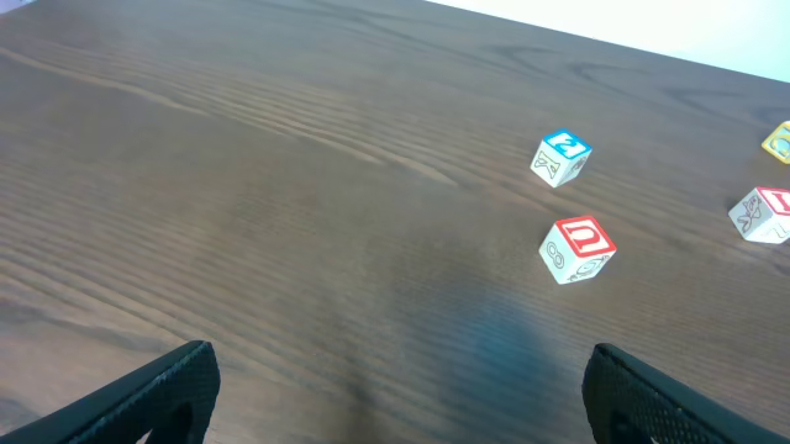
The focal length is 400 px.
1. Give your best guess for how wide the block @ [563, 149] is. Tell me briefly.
Roughly 3.8 centimetres.
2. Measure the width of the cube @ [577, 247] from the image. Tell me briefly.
About 4.1 centimetres across.
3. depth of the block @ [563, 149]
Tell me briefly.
Approximately 30.9 centimetres.
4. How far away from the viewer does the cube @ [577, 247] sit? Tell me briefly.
24.5 centimetres from the camera.
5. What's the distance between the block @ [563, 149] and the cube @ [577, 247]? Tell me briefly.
Roughly 9.7 centimetres in a straight line.
